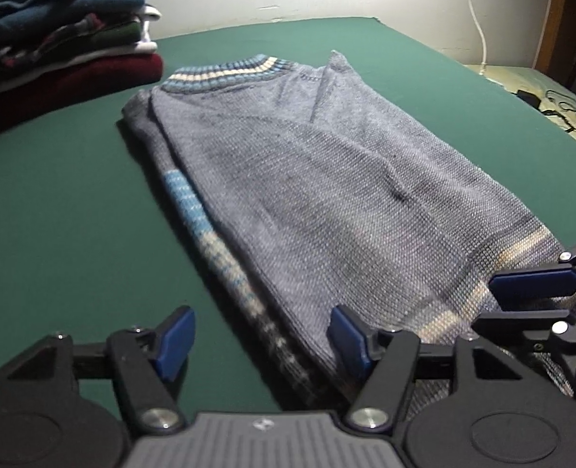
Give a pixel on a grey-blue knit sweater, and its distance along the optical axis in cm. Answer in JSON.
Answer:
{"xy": [303, 177], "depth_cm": 22.9}

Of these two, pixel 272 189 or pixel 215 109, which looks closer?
pixel 272 189

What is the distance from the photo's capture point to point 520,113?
0.40 meters

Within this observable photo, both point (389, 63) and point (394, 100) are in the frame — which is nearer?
point (394, 100)

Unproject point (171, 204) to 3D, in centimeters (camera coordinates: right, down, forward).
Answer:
(-8.1, -2.1, 24.1)

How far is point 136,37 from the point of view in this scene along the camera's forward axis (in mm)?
357

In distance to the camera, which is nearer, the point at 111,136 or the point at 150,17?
the point at 111,136

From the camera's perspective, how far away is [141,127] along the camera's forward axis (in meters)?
0.28

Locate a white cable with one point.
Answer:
(469, 0)

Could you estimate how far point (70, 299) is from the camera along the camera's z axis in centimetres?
18.0

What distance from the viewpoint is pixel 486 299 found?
169mm

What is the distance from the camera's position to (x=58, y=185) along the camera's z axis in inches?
10.02

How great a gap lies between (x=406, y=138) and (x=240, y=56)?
300 mm

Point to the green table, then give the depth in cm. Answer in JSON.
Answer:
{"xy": [40, 220], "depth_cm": 22.5}

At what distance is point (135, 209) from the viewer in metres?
0.23

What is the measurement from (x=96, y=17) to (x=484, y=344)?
452 mm

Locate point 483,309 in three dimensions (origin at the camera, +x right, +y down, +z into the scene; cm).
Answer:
(10.2, 3.9, 16.4)

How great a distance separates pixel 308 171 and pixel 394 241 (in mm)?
75

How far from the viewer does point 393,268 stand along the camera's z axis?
17.9cm

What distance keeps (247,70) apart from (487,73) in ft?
2.88
